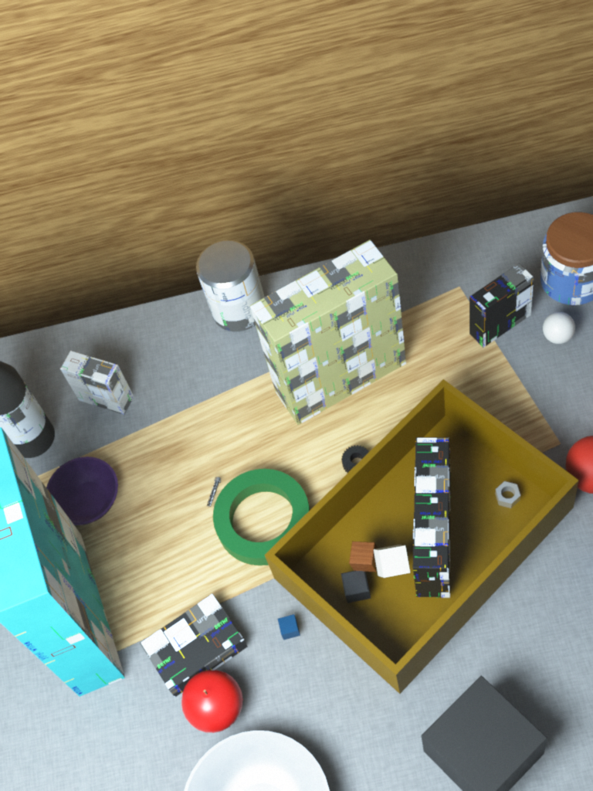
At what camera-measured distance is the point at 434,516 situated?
1307 mm

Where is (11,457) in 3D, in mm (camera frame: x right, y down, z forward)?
(-288, 63, 1204)

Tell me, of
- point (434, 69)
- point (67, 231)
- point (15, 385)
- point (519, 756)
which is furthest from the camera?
point (67, 231)

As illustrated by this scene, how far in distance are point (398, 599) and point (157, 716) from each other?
11.93 inches

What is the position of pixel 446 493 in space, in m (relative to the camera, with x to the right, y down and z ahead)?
(0.166, 0.109, 1.319)

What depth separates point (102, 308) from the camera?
197.6 cm

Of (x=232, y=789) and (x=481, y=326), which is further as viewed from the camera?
(x=481, y=326)

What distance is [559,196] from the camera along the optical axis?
1957 millimetres

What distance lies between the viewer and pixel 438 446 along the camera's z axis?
4.424 ft

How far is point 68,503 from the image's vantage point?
1477mm

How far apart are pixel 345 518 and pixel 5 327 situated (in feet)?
2.664

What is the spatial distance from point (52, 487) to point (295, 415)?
31.2 centimetres

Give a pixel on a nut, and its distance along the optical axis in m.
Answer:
(507, 488), 1.405 m

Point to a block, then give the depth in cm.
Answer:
(289,626), 134.7 cm

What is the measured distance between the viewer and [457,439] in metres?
1.452

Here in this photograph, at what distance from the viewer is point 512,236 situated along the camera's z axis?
1593mm

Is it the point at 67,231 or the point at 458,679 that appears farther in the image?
the point at 67,231

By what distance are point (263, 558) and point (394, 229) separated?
751mm

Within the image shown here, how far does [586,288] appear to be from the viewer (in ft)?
4.892
